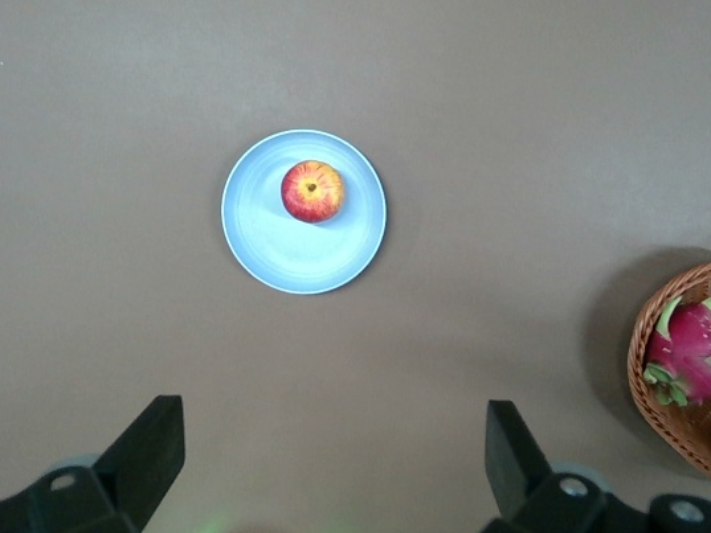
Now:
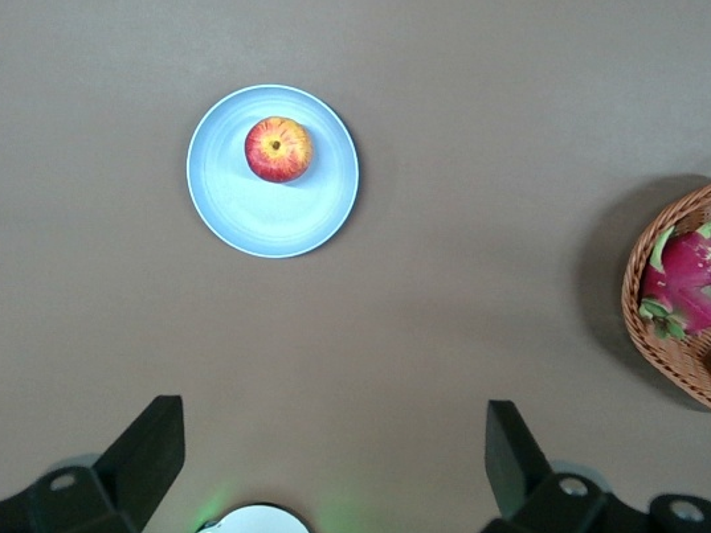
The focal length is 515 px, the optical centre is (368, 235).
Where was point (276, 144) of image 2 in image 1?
[311, 187]
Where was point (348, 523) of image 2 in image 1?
out of view
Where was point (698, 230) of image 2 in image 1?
[704, 302]
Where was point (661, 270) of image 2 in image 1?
[667, 337]
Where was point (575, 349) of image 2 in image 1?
[578, 407]
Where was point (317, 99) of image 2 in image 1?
[352, 147]
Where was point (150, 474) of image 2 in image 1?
on the gripper
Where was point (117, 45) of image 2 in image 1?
[168, 80]
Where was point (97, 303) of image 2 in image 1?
[116, 323]
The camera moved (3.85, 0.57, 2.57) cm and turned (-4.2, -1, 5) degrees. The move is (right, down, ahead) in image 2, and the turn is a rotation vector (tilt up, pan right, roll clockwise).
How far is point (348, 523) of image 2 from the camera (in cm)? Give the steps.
Match in image 1: out of view, so can't triangulate
Depth by eye ≈ 69.4 cm
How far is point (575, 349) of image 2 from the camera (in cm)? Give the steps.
Match in image 1: (578, 407)
Lens distortion: small
Without the rotation = (578, 407) rotated by (4.2, 1, -5) degrees = (597, 348)
Shift in x = 597 − 575 = 22 px
Pixels from centre = 597 − 368 = 229 px
Depth = (focal length × move right − pixels from centre × move ahead) ÷ shift = (515 × 3.85 − 229 × 2.57) ÷ 22 = (1982.75 − 588.53) ÷ 22 = 1394.22 ÷ 22 = 63.4 cm
